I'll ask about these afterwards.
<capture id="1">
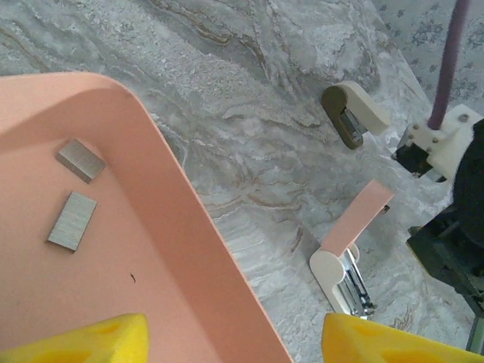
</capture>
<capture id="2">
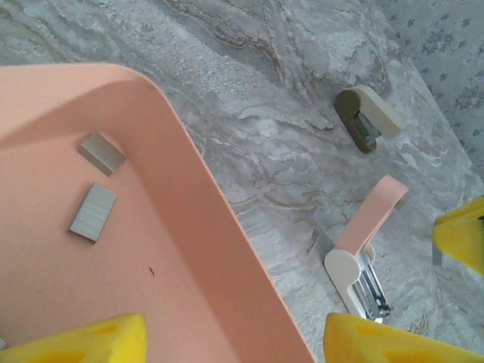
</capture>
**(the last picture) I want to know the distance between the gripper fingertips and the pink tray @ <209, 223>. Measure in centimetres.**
~6.9 centimeters

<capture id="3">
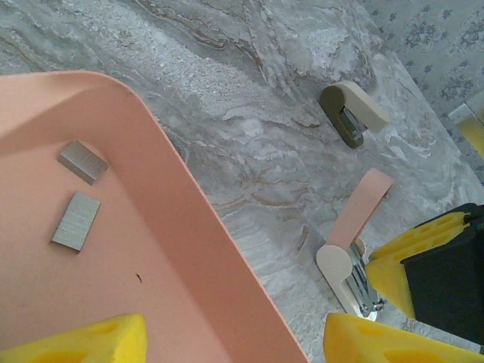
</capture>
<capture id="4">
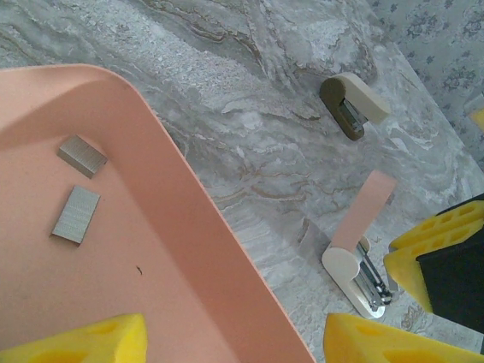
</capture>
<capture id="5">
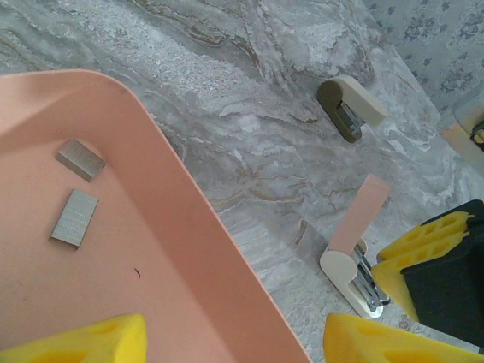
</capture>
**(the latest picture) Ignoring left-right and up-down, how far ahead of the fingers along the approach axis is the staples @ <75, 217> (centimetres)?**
~6.4 centimeters

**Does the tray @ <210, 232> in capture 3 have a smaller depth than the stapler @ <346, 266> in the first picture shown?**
Yep

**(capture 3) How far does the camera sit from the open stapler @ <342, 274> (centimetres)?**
~22.9 centimeters

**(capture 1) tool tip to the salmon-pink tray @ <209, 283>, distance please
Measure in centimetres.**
~6.8 centimeters

